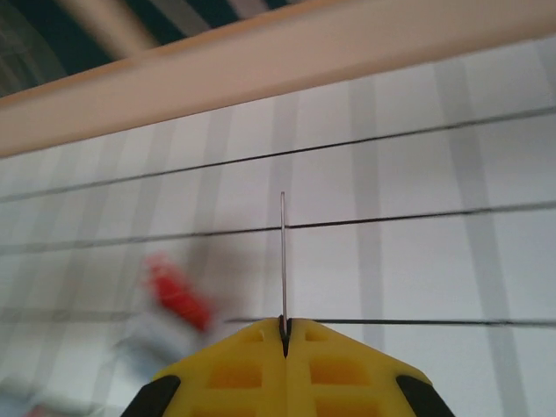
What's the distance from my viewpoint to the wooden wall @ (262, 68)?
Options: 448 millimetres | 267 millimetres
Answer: 448 millimetres
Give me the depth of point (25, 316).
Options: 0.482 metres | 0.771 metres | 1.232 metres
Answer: 0.482 metres
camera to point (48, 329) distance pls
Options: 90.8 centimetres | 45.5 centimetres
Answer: 45.5 centimetres
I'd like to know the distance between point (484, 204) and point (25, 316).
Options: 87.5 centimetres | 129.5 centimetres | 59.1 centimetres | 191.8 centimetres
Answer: 59.1 centimetres
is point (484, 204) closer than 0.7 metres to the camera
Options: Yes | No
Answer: Yes
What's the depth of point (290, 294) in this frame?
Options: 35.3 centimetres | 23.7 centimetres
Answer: 35.3 centimetres
